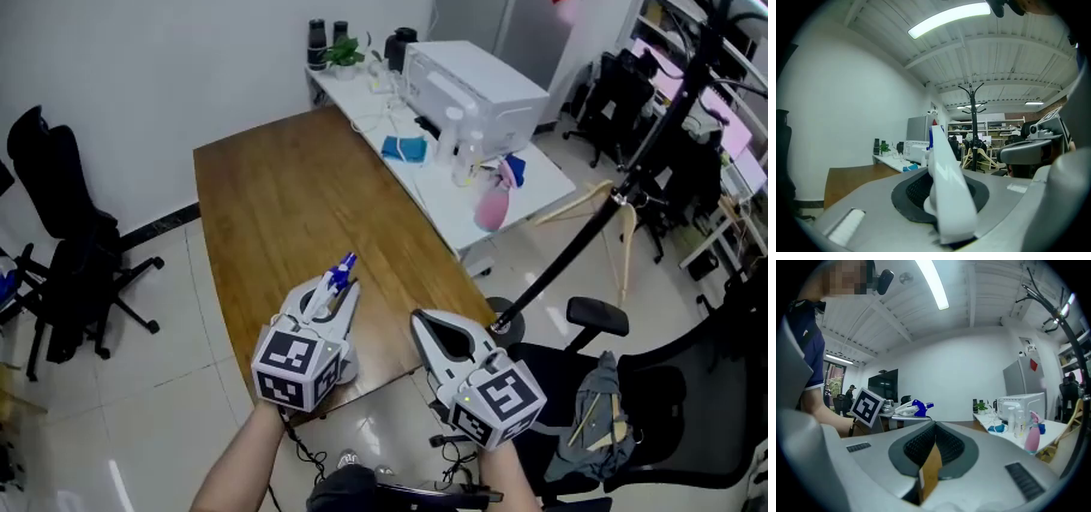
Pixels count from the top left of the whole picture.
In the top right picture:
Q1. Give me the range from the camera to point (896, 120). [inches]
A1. 51.3 inches, roughly.

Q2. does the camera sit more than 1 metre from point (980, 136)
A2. Yes.

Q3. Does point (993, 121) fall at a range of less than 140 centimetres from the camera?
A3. No.

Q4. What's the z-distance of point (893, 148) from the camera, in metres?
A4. 1.218 metres or so.

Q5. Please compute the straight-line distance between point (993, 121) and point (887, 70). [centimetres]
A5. About 398.6 centimetres.

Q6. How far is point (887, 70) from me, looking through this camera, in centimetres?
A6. Depth: 105.5 centimetres.

